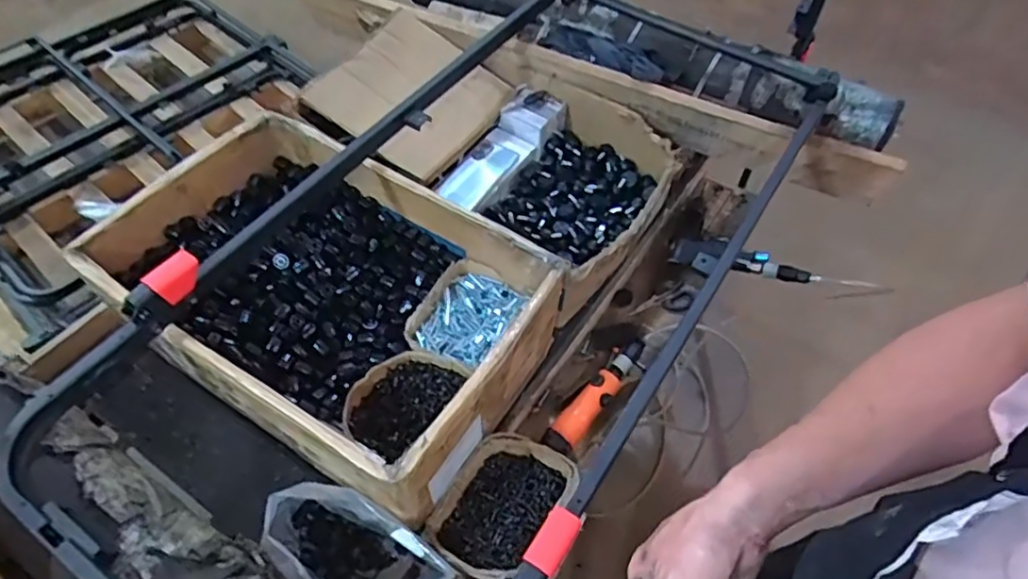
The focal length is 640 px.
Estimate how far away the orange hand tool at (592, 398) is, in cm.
89.2
